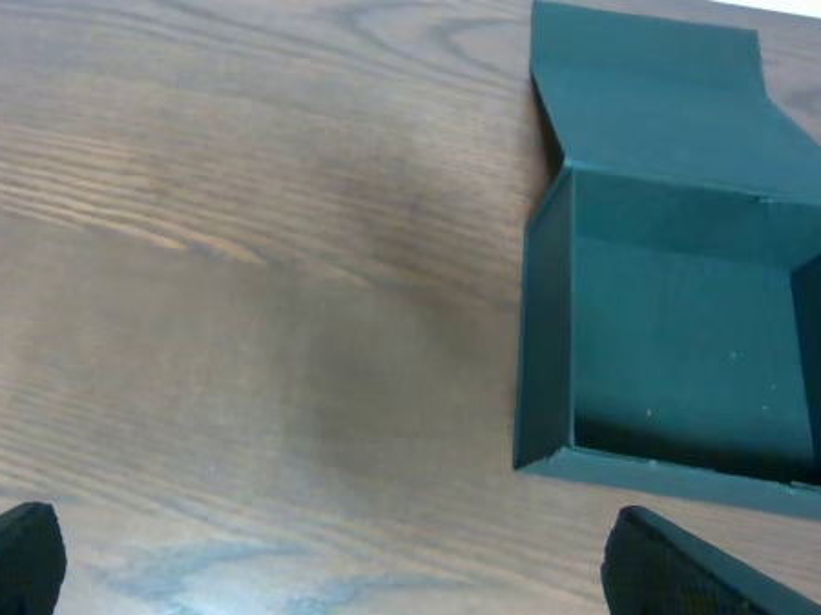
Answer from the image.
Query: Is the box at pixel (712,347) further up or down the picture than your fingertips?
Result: In the picture, the box at pixel (712,347) appears further up.
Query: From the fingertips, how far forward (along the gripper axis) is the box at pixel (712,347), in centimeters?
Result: 29.5 cm in the pointing direction.
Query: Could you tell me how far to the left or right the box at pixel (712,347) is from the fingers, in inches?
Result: Looks like 10.6 in right.
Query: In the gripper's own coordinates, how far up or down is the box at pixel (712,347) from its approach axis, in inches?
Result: Move the gripper 4.8 in down.
